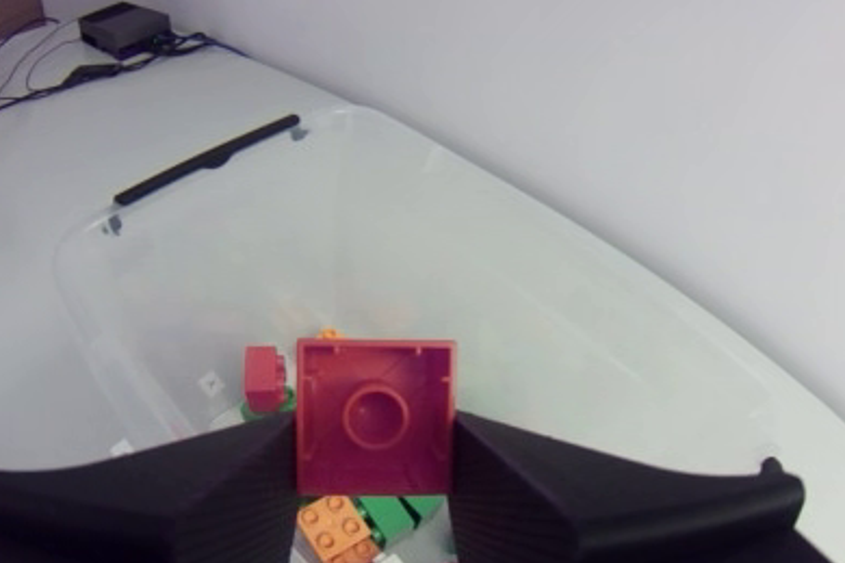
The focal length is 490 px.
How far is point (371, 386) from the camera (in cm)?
9.7
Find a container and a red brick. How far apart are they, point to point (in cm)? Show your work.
Container: pixel (577, 306), depth ≈ 21.9 cm
Red brick: pixel (373, 414), depth ≈ 9.9 cm
Difference in the image plane ≈ 9.6 cm
Depth difference = 21.9 − 9.9 = 12.0 cm
Total distance = √(difference in the image plane² + depth difference²) = √(9.6² + 12.0²) = 15.4 cm
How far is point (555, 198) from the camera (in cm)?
51.4
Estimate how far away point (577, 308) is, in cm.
22.0
